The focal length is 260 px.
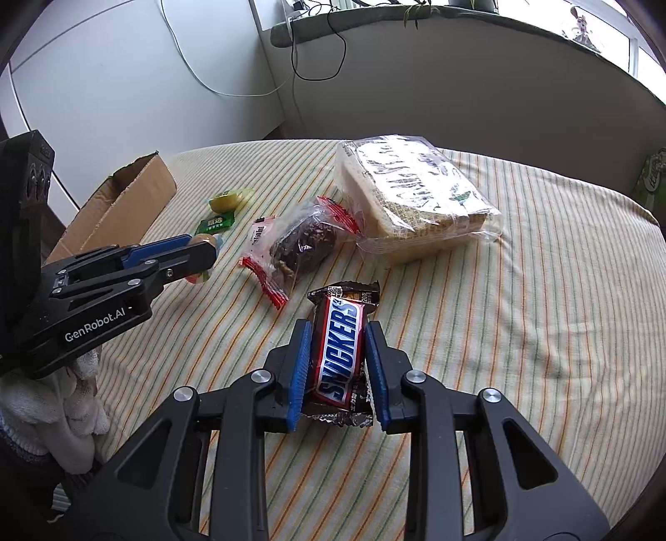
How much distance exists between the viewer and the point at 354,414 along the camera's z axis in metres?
0.091

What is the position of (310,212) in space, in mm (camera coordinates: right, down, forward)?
(-16, -34, 168)

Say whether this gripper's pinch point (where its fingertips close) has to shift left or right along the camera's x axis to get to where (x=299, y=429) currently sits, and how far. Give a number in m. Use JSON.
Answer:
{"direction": "left", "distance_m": 0.019}

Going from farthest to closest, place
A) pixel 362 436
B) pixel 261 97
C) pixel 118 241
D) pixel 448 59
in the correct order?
pixel 261 97, pixel 448 59, pixel 118 241, pixel 362 436

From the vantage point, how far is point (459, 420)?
60 mm

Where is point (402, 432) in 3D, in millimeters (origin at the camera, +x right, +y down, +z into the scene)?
(21, 52, 65)

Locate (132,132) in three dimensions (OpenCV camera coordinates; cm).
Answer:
(-37.4, -24.3, 31.8)

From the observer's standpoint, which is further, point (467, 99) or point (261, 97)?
point (261, 97)

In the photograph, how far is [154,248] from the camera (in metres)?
0.148

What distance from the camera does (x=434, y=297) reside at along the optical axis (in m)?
0.146

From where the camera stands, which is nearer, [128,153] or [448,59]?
[128,153]

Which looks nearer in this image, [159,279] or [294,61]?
[159,279]

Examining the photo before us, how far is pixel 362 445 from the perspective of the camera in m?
0.102

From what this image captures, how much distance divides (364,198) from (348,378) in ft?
0.364

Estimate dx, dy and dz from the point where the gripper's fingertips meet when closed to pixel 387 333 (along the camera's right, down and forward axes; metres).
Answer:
(0.029, 0.003, 0.009)

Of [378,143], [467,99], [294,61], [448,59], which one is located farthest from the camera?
[294,61]

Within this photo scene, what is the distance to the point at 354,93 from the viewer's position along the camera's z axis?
55.5 centimetres

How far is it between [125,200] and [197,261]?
17.5 cm

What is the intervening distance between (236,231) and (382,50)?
0.553 m

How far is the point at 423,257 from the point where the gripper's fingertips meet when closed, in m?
0.078

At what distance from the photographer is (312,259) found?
0.529 ft

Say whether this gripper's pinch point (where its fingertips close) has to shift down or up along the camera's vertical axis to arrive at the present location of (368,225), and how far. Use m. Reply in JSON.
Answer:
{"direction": "up", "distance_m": 0.060}

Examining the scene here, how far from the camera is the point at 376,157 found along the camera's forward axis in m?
0.173

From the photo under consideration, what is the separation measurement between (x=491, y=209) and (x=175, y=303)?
244 mm

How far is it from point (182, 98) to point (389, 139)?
1.586 feet

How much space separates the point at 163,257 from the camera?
0.413 ft

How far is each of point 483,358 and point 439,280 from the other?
2.24 inches
